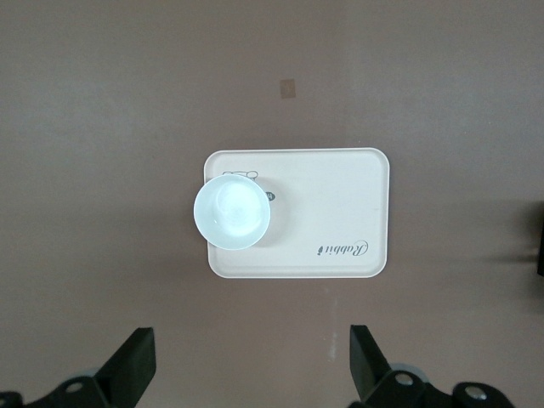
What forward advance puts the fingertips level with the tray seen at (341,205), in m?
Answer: Approximately 0.393 m.
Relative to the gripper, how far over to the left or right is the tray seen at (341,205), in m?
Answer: Something like 0.121 m right.
